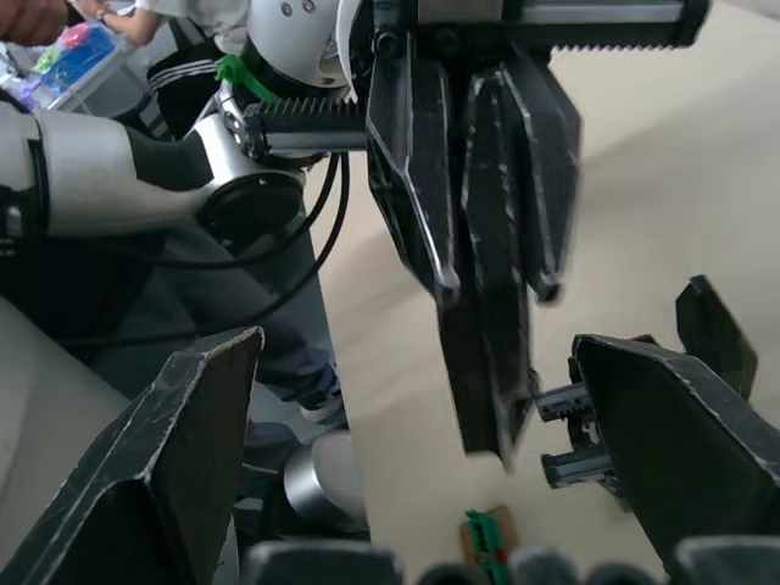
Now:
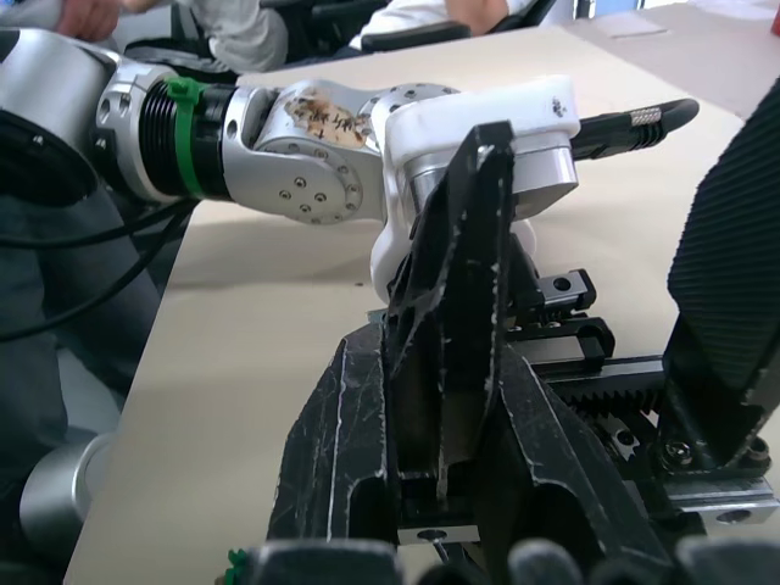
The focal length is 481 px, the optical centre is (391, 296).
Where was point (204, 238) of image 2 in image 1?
[340, 286]
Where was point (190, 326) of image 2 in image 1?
[367, 362]
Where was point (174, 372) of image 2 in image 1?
[374, 399]
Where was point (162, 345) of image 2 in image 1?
[355, 382]
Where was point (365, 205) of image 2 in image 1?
hidden
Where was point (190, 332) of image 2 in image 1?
[369, 366]
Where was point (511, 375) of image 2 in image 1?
on the gripper
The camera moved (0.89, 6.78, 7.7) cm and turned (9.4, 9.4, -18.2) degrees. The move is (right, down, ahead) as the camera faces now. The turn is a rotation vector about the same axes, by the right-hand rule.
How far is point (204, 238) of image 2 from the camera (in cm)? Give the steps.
Same point in image 1: (340, 286)
Lens distortion: small
Without the rotation = (340, 286) rotated by (-9.4, -9.4, 18.2) degrees = (252, 336)
Shift in y = 336 - 238 = 98 px
Pixels from centre = 336 - 296 = 40 px
Depth = (focal length · move down - pixels from centre · move ahead) / shift = (481 · 6.78 - 40 · 7.7) / 98 = (3261.18 - 308) / 98 = 2953.18 / 98 = 30.1 cm
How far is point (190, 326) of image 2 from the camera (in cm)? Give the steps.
Same point in image 1: (367, 362)
Lens distortion: small
Without the rotation = (367, 362) rotated by (-9.4, -9.4, 18.2) degrees = (252, 422)
Shift in y = 422 - 326 = 96 px
Pixels from centre = 422 - 296 = 126 px
Depth = (focal length · move down - pixels from centre · move ahead) / shift = (481 · 6.78 - 126 · 7.7) / 96 = (3261.18 - 970.2) / 96 = 2290.98 / 96 = 23.9 cm
